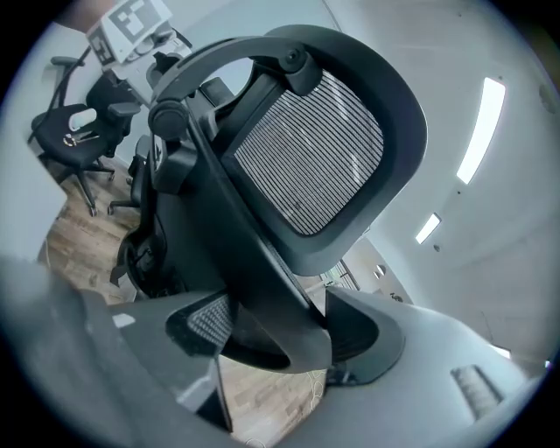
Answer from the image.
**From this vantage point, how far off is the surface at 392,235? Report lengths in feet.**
I'd estimate 10.2ft.

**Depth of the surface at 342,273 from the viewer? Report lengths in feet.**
The surface at 342,273 sits about 13.1ft away.

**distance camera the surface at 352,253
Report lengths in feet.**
That's 13.3ft.

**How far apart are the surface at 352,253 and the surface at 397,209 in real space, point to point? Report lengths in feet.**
Just about 6.6ft.

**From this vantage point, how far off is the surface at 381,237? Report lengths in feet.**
Roughly 11.2ft.

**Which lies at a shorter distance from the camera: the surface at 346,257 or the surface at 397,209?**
Should be the surface at 397,209.

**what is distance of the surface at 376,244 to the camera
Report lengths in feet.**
The depth is 11.7ft.

